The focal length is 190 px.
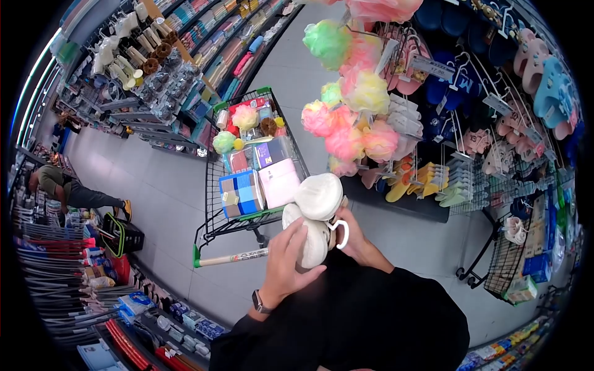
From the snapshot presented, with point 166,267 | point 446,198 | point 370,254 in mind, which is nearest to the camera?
point 370,254

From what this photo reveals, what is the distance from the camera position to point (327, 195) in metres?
0.315

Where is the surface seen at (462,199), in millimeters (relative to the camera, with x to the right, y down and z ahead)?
(1277, 132, 1102)

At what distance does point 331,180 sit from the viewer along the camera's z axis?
327 mm

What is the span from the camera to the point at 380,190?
1.335m

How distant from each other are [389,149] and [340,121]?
197 mm

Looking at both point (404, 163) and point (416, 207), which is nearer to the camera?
point (404, 163)

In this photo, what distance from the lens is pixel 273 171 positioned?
2.945ft

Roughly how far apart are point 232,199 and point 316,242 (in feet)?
2.057

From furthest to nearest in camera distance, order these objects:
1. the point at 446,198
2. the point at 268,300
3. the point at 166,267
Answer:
the point at 166,267
the point at 446,198
the point at 268,300

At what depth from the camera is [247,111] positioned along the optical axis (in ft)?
2.979

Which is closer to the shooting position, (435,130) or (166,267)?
(435,130)

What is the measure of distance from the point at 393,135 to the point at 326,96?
0.281 m

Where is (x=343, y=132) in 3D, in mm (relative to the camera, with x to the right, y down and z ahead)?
(133, -157, 576)

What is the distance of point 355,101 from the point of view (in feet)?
1.257

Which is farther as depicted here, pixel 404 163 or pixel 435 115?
pixel 404 163

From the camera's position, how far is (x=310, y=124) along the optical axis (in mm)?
612

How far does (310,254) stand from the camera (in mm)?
304

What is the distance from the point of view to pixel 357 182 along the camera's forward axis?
1.470m

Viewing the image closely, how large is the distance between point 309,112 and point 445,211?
63.38 inches

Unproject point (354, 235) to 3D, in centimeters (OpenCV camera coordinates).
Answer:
(10.2, 10.2, 34.5)

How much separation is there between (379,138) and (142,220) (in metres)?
2.783

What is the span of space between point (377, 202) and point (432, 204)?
0.536 m
